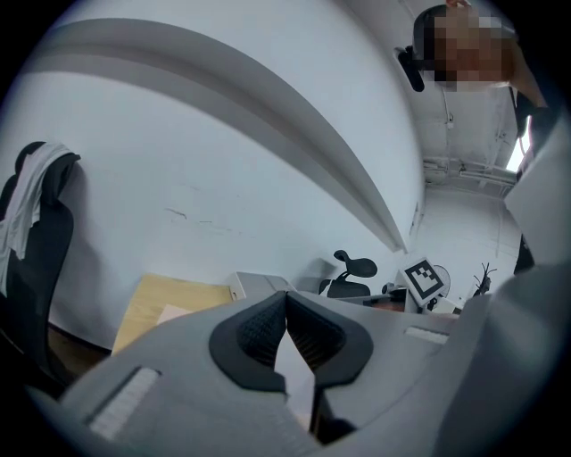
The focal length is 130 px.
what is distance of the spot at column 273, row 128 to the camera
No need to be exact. Roughly 49 centimeters.
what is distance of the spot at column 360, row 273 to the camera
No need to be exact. Roughly 75 centimeters.
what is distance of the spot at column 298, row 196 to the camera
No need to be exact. Roughly 64 centimeters.
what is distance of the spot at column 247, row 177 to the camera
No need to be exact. Roughly 49 centimeters.
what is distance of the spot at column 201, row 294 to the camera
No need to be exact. Roughly 44 centimeters.
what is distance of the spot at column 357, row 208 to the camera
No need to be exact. Roughly 94 centimeters.
